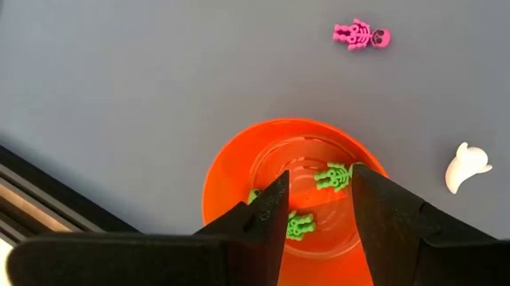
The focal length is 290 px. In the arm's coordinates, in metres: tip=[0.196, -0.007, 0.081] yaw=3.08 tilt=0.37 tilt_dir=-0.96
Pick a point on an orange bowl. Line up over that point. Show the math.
Orange bowl: pixel (293, 144)
Where the gripper would land: (332, 150)
Offset right in the image ≈ -0.026 m
Offset up in the image ≈ 0.003 m
Image right, in the arm's axes = (cos(yaw), sin(yaw)) = (cos(3.08), sin(3.08)) = (-0.998, 0.062)
Image up, in the arm's axes = (-sin(yaw), cos(yaw)) = (-0.062, -0.998)
Move = offset right · image right + offset up · image up = -0.026 · (-0.998, 0.062) + 0.003 · (-0.062, -0.998) = (0.026, -0.005) m
New position = tip + move = (0.196, -0.007) + (0.026, -0.005) = (0.222, -0.012) m
Distance to move = √(0.026² + (-0.005)²) = 0.026 m
Lined up before the move (within 0.02 m)? 0.026 ≥ 0.02, so no
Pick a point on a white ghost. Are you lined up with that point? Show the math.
White ghost: pixel (468, 164)
Where the gripper would land: (332, 150)
Offset right in the image ≈ 0.081 m
Offset up in the image ≈ -0.006 m
Image right, in the arm's axes = (cos(yaw), sin(yaw)) = (cos(3.08), sin(3.08)) = (-0.998, 0.062)
Image up, in the arm's axes = (-sin(yaw), cos(yaw)) = (-0.062, -0.998)
Move = offset right · image right + offset up · image up = 0.081 · (-0.998, 0.062) + (-0.006) · (-0.062, -0.998) = (-0.080, 0.011) m
New position = tip + move = (0.196, -0.007) + (-0.080, 0.011) = (0.116, 0.004) m
Distance to move = √((-0.080)² + 0.011²) = 0.081 m
Lined up (within 0.02 m)? 0.081 ≥ 0.02, so no
